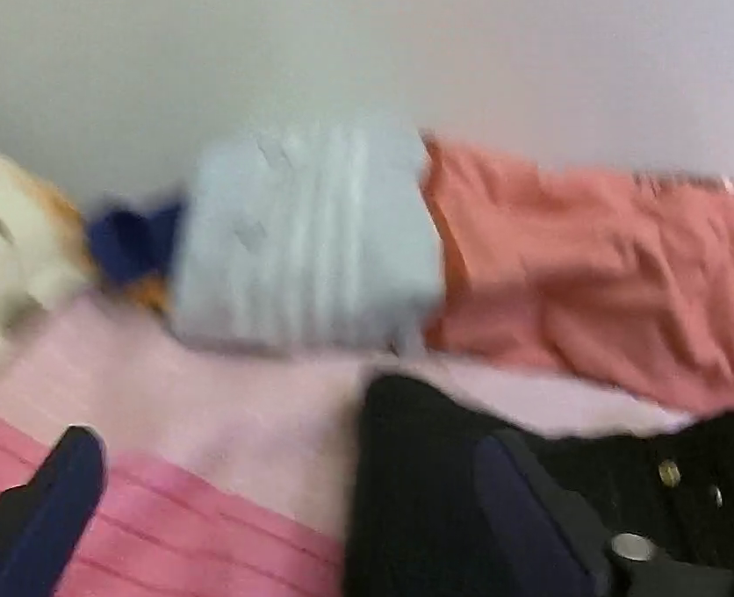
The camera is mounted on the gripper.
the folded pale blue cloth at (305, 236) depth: 31.1 cm
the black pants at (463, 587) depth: 17.6 cm
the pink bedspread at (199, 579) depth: 19.1 cm
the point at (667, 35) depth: 35.5 cm
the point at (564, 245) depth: 32.2 cm
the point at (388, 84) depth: 40.3 cm
